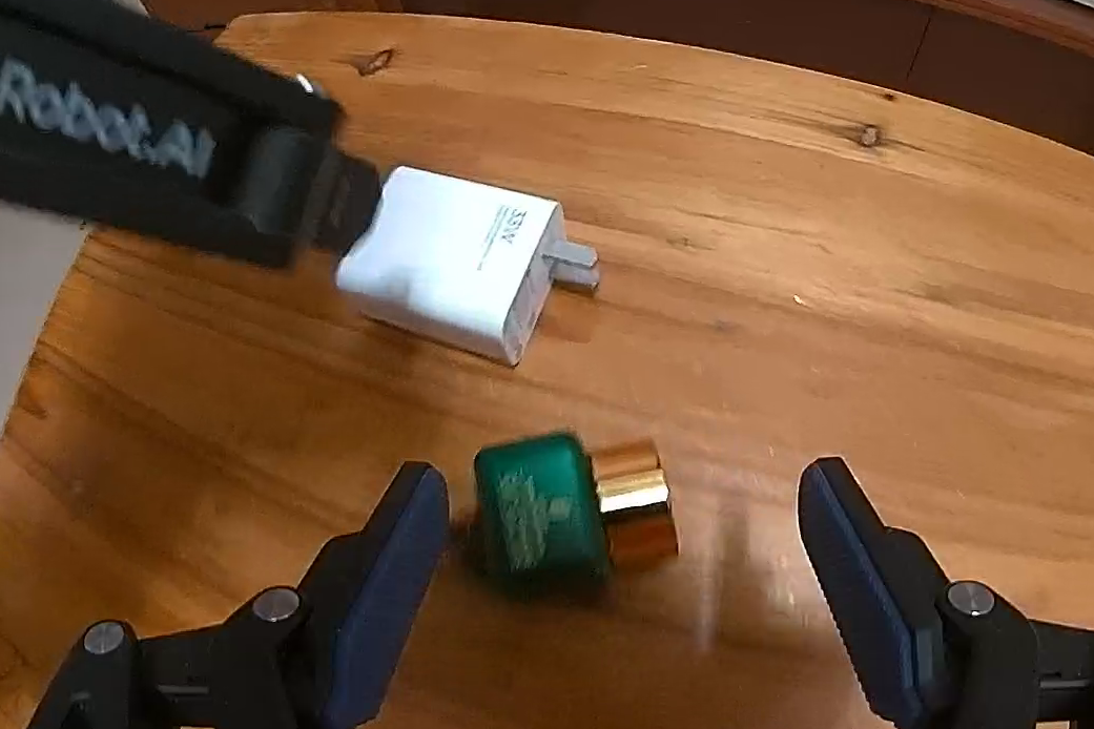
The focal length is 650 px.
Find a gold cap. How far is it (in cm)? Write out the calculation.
Position in the image: (636, 511)
Endpoints: (600, 511), (669, 498)
Size in pixels = √((669 - 600)² + (511 - 498)²) = 70 px
Physical size ≈ 1.6 cm
Depth = focal length × physical size / size in pixels = 650 × 1.6 / 70 = 14.9 cm
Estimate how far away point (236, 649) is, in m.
0.062
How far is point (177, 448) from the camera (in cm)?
17.7
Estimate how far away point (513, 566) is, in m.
0.131
